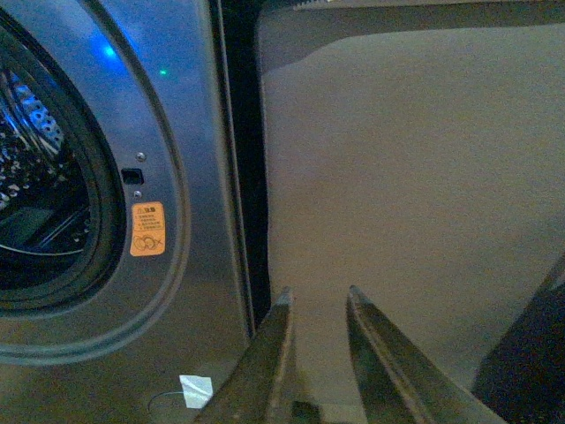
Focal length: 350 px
What's the along-axis gap between the gripper tips and the small orange sticker at pixel [147, 229]? Use centimetres. Return JSON. -> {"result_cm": 21.7}
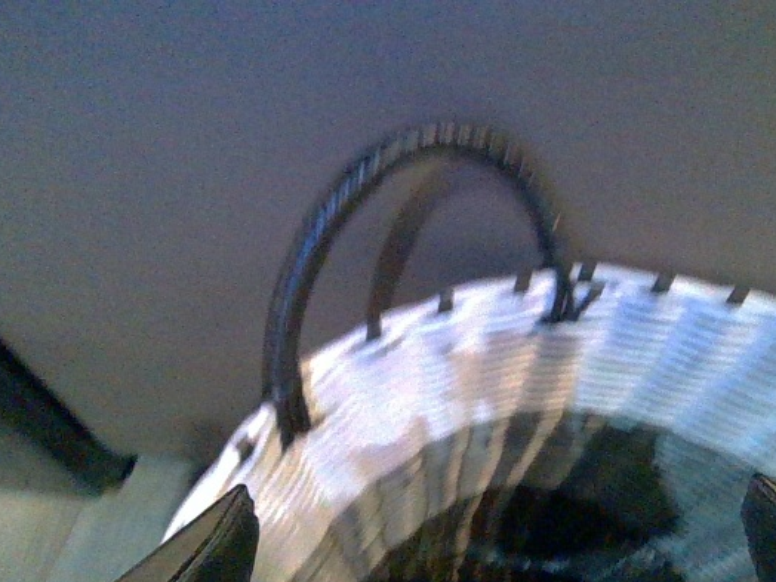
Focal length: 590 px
What's the along-axis gap between the gripper tips and the woven grey-and-white basket at pixel [676, 370]? Use centimetres. Return JSON. -> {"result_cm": 18.4}
